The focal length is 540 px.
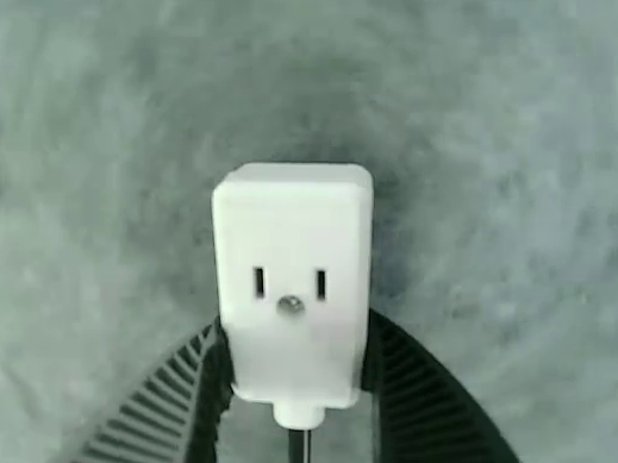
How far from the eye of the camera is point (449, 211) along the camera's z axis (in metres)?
0.125

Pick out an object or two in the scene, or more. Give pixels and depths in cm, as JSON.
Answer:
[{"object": "boxy socket", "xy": [292, 282], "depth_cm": 10.7}]

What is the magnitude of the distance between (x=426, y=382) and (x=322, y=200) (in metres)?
0.040

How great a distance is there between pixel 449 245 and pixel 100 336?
0.087 m

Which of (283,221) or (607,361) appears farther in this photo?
(607,361)

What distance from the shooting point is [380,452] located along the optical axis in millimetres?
84

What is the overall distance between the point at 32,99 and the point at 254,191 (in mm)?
57

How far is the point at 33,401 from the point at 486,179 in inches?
4.82

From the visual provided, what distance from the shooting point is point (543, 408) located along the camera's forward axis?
5.36 inches

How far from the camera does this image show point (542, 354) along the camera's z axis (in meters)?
0.133

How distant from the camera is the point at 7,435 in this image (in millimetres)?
135

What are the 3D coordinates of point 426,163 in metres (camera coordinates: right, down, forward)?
(0.027, -0.015, 0.123)

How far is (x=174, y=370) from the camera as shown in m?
0.102

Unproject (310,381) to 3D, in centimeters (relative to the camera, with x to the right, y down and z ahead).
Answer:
(0.0, 3.2, 11.4)

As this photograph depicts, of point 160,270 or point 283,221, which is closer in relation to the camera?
point 283,221

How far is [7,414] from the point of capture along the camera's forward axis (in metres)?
0.134

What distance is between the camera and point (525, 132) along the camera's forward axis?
122 millimetres
